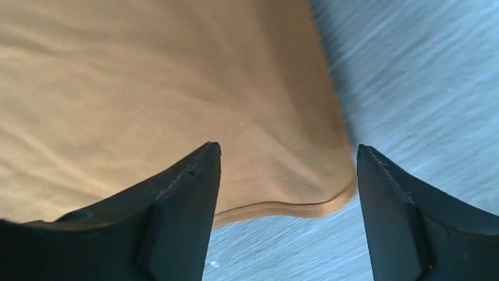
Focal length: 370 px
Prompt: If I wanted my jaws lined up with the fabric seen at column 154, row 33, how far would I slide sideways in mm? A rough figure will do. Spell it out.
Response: Sixty-one millimetres to the left.

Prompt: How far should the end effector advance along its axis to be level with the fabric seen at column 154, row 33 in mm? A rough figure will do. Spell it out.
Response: Fifty-one millimetres.

